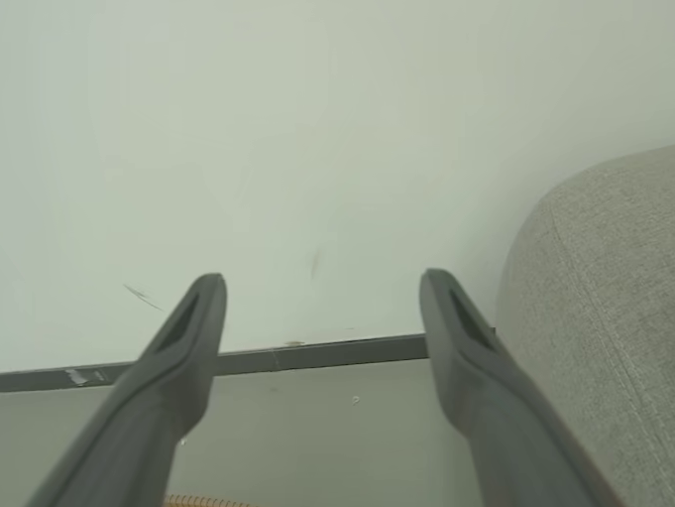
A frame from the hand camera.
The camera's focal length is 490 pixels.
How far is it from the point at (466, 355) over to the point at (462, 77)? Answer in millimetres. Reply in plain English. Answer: Just about 419 mm.
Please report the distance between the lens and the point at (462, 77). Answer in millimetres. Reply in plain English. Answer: Its depth is about 461 mm.
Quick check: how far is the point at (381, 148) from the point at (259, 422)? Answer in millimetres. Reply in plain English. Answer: Best guess: 410 mm.
